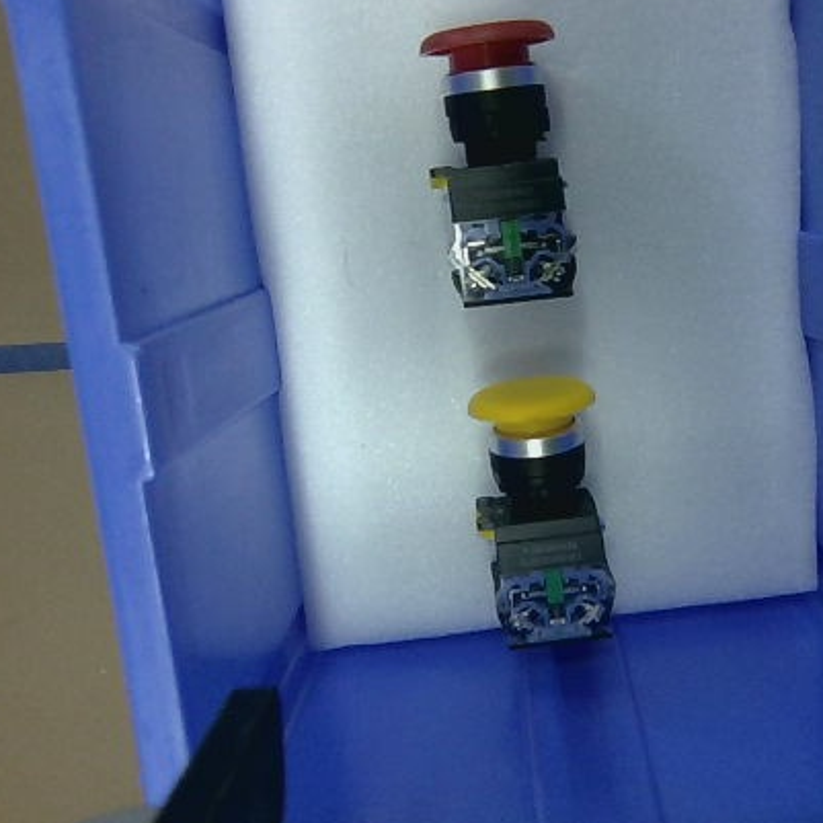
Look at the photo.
Q1. How far ahead of your fingertips is the yellow button seen at (526, 407), counting only the way the gripper faces, in meters? Use a full sentence.
A1. The fingertips would draw level with the yellow button seen at (526, 407) after a forward move of 0.119m.

Q2. You're looking through the wrist camera. How would you move to aim straight at the yellow button seen at (526, 407), in meters? Use a full sentence.
A2. You point straight at the yellow button seen at (526, 407) after moving 0.008m to the left and 0.032m up.

